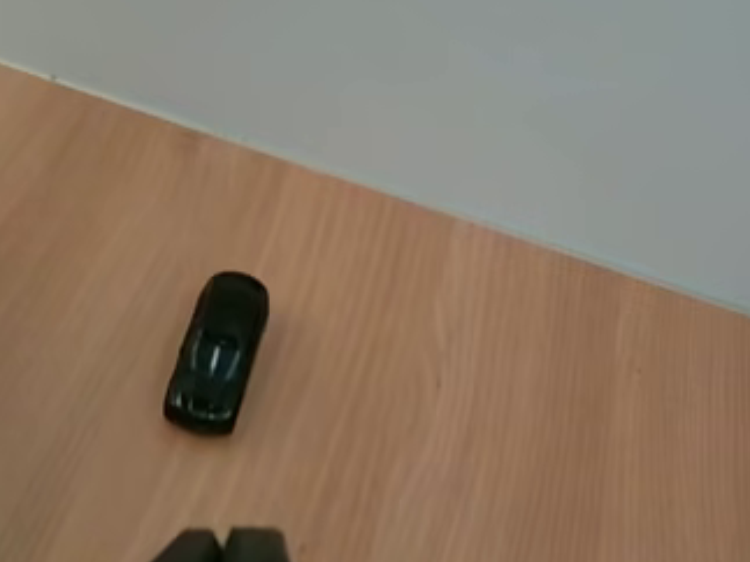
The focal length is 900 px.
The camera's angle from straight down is 42 degrees.
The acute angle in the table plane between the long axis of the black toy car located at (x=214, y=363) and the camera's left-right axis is 80 degrees.
